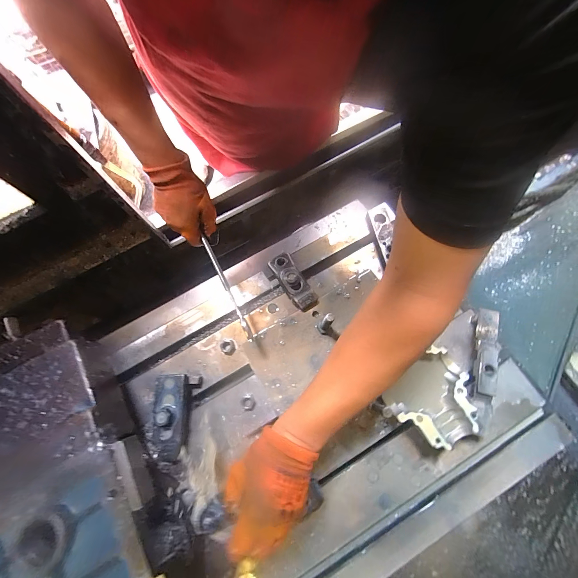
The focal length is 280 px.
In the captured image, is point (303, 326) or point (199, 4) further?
point (303, 326)

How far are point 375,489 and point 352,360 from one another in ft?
1.031

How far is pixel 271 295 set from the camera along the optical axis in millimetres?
586

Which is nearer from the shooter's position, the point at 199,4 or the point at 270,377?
the point at 199,4

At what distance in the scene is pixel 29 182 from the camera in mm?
425

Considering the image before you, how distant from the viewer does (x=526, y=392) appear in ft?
1.687

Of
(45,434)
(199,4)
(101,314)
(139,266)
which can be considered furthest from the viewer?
(101,314)

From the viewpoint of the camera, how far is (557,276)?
72.0 centimetres

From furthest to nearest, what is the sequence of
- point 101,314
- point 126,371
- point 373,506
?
point 101,314 → point 126,371 → point 373,506

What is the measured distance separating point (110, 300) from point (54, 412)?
484 mm

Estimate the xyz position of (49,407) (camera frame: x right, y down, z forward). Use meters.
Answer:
(-0.317, 0.157, 0.370)

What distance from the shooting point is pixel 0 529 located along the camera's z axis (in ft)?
1.024

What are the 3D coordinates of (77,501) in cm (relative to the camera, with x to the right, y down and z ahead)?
(-23.8, 23.9, 31.6)

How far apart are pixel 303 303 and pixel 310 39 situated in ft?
1.257

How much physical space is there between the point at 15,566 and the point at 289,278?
19.58 inches

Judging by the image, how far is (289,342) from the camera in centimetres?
52.8

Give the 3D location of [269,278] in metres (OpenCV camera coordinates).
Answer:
(-0.040, -0.020, 0.586)

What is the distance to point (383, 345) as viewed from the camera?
0.294m

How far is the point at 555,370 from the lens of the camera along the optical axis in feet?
1.927

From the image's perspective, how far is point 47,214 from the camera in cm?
48.2

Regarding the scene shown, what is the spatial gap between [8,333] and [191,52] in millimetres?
507

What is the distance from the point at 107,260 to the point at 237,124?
43.4 cm

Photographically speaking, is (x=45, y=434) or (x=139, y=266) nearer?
(x=45, y=434)
